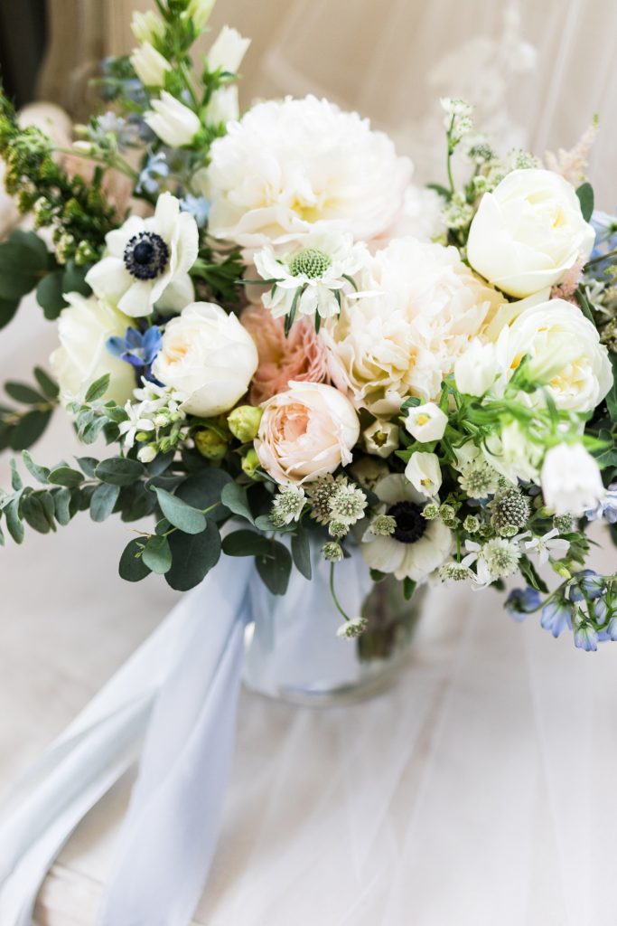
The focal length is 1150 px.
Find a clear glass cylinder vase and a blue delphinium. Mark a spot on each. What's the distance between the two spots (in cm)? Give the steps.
Clear glass cylinder vase: at (313, 640), depth ~ 74.8 cm
Blue delphinium: at (137, 348), depth ~ 64.5 cm
Offset across the image ~ 20.6 cm
Depth offset = 74.8 - 64.5 = 10.3 cm
Distance = sqrt(offset across the image**2 + depth offset**2) = sqrt(20.6**2 + 10.3**2) = 23.0 cm
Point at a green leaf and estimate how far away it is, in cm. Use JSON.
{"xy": [192, 556], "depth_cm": 61.8}
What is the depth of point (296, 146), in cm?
63.4
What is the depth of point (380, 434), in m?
0.606
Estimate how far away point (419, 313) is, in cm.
59.5
